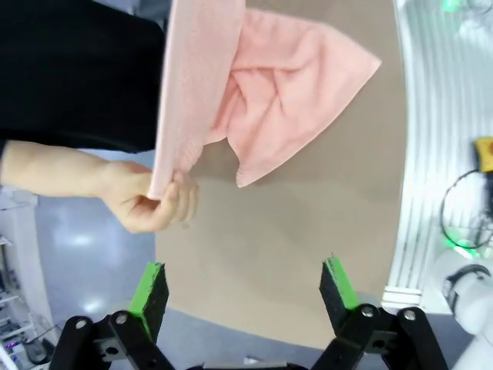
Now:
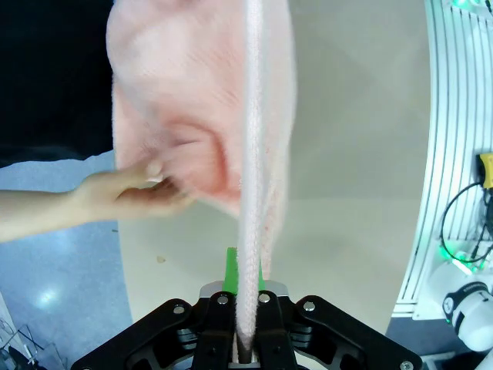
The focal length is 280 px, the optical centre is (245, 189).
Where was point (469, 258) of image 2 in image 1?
[472, 245]
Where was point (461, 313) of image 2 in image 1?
[455, 293]
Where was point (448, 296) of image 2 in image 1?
[447, 279]
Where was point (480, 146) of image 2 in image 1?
[475, 133]
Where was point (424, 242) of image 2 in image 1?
[424, 230]
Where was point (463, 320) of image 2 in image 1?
[457, 299]
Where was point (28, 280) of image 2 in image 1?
[74, 279]
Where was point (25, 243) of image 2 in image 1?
[76, 244]
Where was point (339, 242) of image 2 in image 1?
[327, 210]
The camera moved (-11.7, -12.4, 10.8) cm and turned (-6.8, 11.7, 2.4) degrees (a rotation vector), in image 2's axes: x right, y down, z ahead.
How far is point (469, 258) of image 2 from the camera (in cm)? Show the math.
In image 1: (472, 245)
Lens distortion: too large to triangulate
Estimated depth: about 53.9 cm
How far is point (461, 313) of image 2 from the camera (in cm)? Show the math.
In image 1: (455, 293)
Lens distortion: too large to triangulate
Estimated depth: about 42.5 cm
